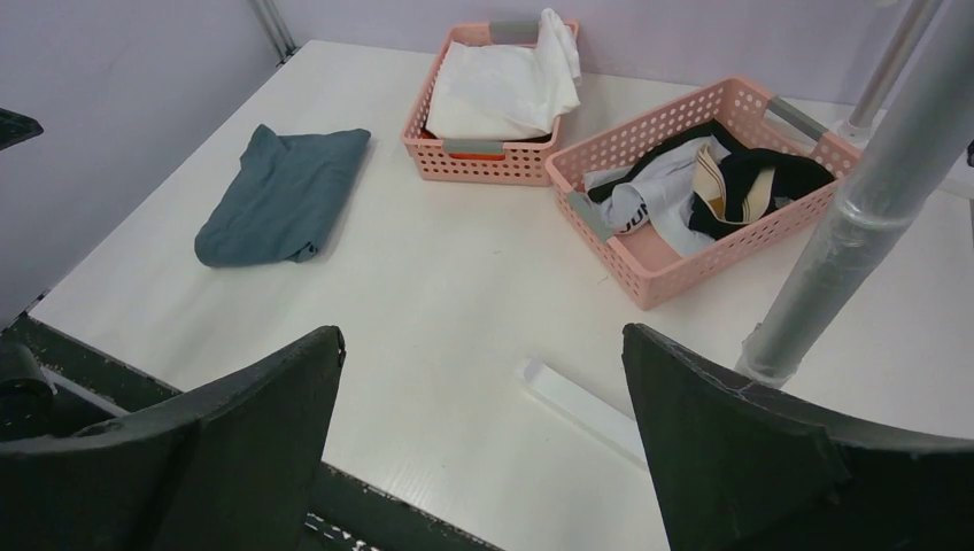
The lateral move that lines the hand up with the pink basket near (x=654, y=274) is 17 centimeters to the right.
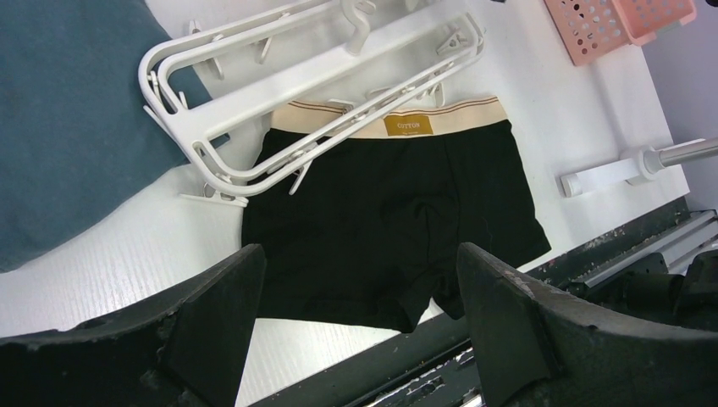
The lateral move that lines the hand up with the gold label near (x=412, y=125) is 6 centimeters to the right.
